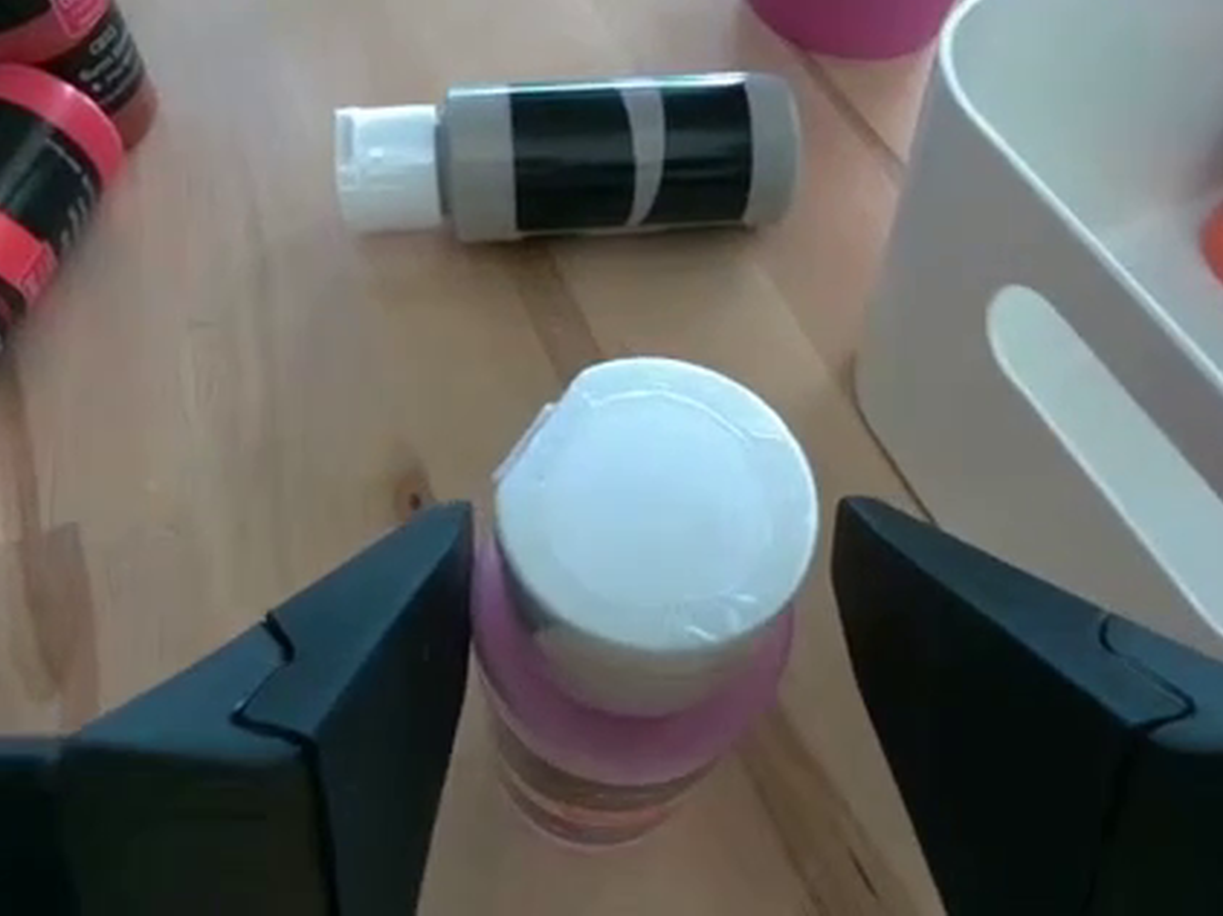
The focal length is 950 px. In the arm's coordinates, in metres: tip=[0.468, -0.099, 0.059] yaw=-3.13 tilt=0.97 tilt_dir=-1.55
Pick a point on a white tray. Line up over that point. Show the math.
White tray: pixel (1056, 395)
Where the gripper would land: (676, 546)
Offset right in the picture: about 0.059 m
Offset up in the picture: about 0.031 m
Picture right, in the arm's axes = (cos(yaw), sin(yaw)) = (cos(-3.13), sin(-3.13)) = (-1.000, -0.012)
Picture up, in the arm's axes = (-sin(yaw), cos(yaw)) = (0.012, -1.000)
Move = offset right * picture right + offset up * picture up = 0.059 * (-1.000, -0.012) + 0.031 * (0.012, -1.000) = (-0.059, -0.032) m
Goal = tip + move = (0.468, -0.099) + (-0.059, -0.032) = (0.409, -0.131) m
Distance to move = sqrt((-0.059)^2 + (-0.032)^2) = 0.067 m
Lined up already (within 0.02 m)? 0.067 >= 0.02, so no
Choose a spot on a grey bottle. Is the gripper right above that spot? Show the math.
Grey bottle: pixel (578, 160)
Where the gripper would land: (676, 546)
Offset right in the picture: about -0.013 m
Offset up in the picture: about 0.103 m
Picture right, in the arm's axes = (cos(yaw), sin(yaw)) = (cos(-3.13), sin(-3.13)) = (-1.000, -0.012)
Picture up, in the arm's axes = (-sin(yaw), cos(yaw)) = (0.012, -1.000)
Move = offset right * picture right + offset up * picture up = -0.013 * (-1.000, -0.012) + 0.103 * (0.012, -1.000) = (0.014, -0.103) m
Goal = tip + move = (0.468, -0.099) + (0.014, -0.103) = (0.482, -0.202) m
Distance to move = sqrt(0.014^2 + (-0.103)^2) = 0.104 m
Lined up (within 0.02 m)? 0.104 >= 0.02, so no
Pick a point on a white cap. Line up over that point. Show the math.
White cap: pixel (641, 555)
Where the gripper would land: (676, 546)
Offset right in the picture: about -0.005 m
Offset up in the picture: about -0.011 m
Picture right, in the arm's axes = (cos(yaw), sin(yaw)) = (cos(-3.13), sin(-3.13)) = (-1.000, -0.012)
Picture up, in the arm's axes = (-sin(yaw), cos(yaw)) = (0.012, -1.000)
Move = offset right * picture right + offset up * picture up = -0.005 * (-1.000, -0.012) + (-0.011) * (0.012, -1.000) = (0.005, 0.011) m
Goal = tip + move = (0.468, -0.099) + (0.005, 0.011) = (0.473, -0.088) m
Distance to move = sqrt(0.005^2 + 0.011^2) = 0.012 m
Lined up already (within 0.02 m)? 0.012 < 0.02, so yes
